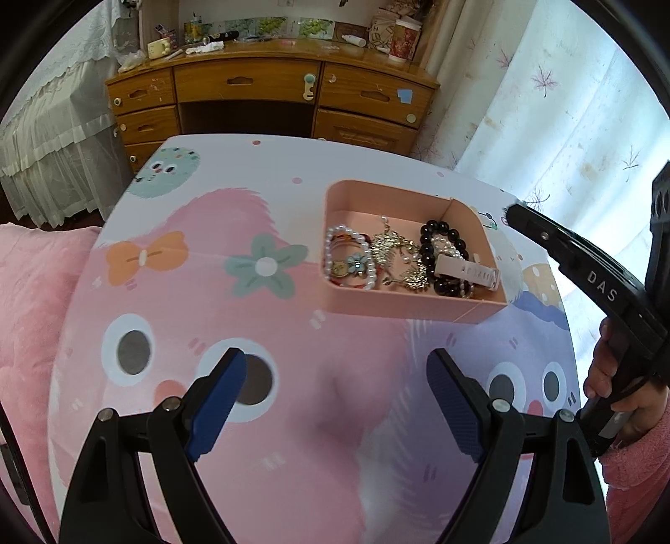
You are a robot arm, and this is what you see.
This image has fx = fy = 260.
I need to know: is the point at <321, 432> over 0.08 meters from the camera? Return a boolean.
True
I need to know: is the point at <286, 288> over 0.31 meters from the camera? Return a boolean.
False
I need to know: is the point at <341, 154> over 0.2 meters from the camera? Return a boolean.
True
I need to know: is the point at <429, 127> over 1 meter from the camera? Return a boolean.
False
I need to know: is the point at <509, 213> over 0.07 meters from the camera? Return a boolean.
True
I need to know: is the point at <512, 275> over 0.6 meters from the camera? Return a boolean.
False
